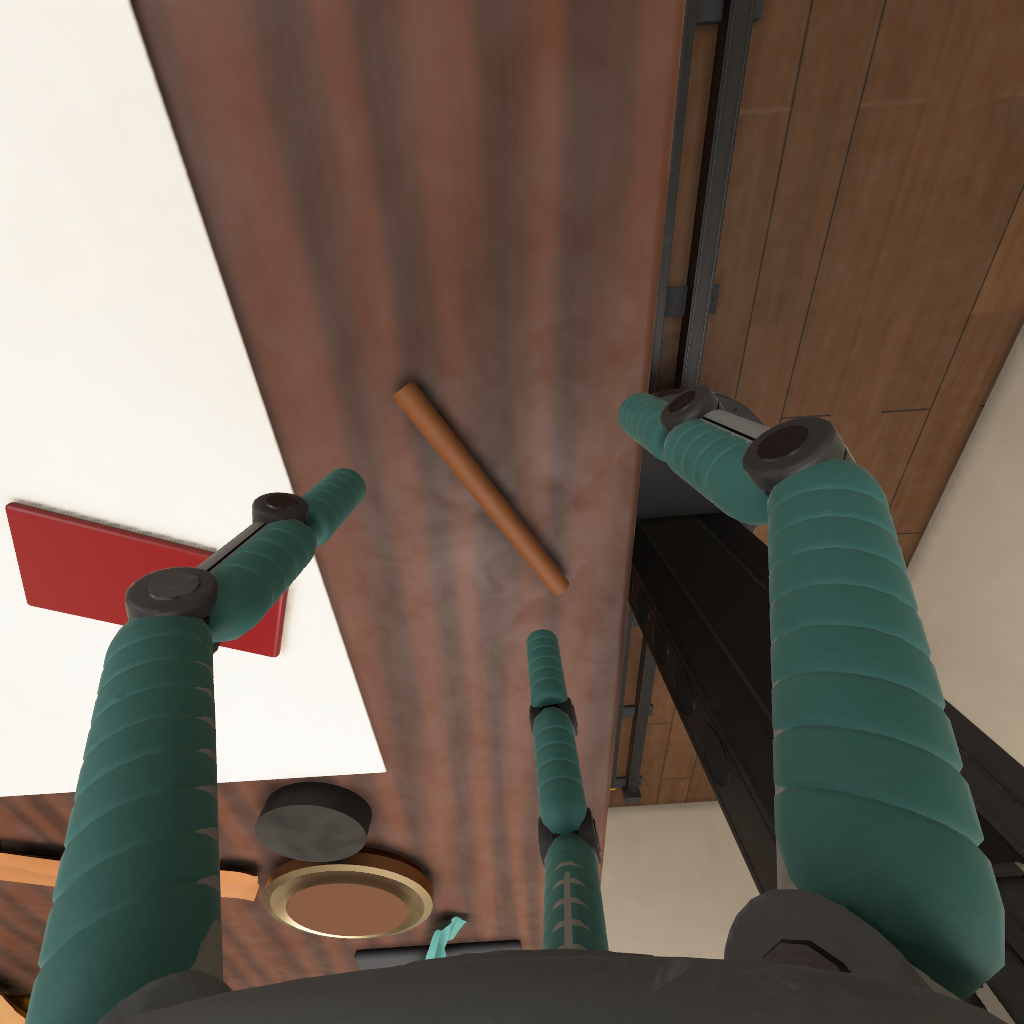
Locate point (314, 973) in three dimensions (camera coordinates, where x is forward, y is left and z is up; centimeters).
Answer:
(65.5, 32.9, -76.8)

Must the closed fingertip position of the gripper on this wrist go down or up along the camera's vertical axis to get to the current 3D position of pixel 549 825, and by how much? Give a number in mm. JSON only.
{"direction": "down", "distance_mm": 94}

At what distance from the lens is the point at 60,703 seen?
35.1cm

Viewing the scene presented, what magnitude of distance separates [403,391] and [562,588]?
0.17m

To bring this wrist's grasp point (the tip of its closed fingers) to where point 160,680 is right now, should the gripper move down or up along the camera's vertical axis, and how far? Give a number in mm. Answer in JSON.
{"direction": "down", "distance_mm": 22}

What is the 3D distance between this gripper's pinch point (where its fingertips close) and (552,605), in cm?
17.2

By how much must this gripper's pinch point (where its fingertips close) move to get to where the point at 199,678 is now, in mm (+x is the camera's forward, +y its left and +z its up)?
(-97, 54, -23)

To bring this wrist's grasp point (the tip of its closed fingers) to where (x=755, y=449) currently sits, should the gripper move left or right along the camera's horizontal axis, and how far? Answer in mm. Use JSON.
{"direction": "right", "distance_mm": 48}

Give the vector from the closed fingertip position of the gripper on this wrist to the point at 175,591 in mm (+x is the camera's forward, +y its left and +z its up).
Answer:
(-87, 67, -10)

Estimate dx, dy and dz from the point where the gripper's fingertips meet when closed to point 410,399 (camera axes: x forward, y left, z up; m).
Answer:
(0.062, 0.058, 0.072)

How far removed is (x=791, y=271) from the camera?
0.87m

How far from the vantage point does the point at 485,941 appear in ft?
2.02

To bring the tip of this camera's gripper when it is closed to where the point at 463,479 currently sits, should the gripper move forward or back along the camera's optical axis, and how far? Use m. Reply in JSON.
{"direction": "forward", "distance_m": 0.087}

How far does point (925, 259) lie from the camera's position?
87.1 centimetres

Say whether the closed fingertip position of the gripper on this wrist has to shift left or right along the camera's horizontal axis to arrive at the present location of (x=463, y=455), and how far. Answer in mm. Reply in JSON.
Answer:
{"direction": "left", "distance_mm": 29}

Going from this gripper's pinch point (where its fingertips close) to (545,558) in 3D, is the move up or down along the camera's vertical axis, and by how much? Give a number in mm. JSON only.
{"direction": "down", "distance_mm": 27}

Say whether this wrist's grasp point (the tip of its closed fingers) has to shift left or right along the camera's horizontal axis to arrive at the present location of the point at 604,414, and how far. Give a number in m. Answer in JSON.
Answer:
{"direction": "right", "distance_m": 0.061}

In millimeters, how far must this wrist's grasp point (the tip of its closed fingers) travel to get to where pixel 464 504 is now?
116

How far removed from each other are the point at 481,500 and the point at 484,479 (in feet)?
0.05
